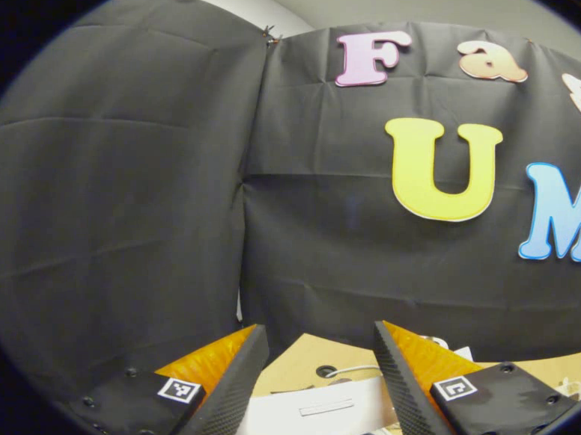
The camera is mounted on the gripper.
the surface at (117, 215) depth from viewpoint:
0.53 m.
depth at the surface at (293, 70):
0.82 m.
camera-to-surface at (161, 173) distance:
0.63 m.
